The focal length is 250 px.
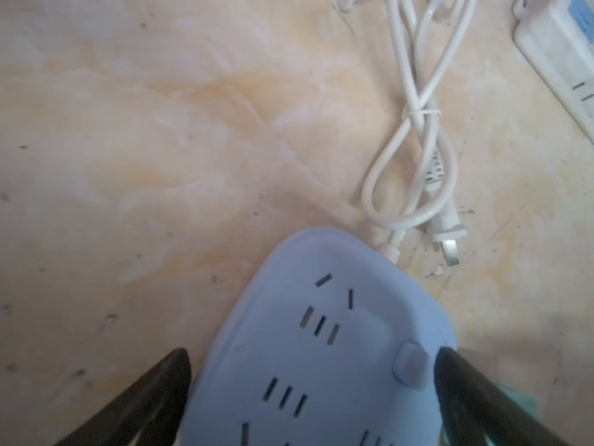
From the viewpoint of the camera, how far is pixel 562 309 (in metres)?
0.177

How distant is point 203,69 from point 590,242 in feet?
1.039

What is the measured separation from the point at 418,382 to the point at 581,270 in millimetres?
211

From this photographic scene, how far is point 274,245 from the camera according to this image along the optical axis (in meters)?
0.123

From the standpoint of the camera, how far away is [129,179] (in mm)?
109

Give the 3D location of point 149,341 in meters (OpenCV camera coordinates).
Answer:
(-0.059, 0.044, 0.104)

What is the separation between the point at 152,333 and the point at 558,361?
0.256 metres

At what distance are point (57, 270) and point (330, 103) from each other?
142 mm

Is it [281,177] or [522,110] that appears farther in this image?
[522,110]

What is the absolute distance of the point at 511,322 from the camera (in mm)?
160

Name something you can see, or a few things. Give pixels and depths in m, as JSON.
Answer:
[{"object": "blue square power strip", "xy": [320, 346], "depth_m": 0.089}]

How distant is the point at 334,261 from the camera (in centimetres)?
9.6

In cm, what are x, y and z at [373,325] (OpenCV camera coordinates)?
(2.9, 3.6, 9.5)

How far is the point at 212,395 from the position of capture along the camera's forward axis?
79mm

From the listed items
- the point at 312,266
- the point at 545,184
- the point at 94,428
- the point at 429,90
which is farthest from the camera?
the point at 545,184

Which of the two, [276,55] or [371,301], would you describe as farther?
[276,55]

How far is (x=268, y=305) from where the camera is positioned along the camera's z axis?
88 mm

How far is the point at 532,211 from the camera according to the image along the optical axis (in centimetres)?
18.2
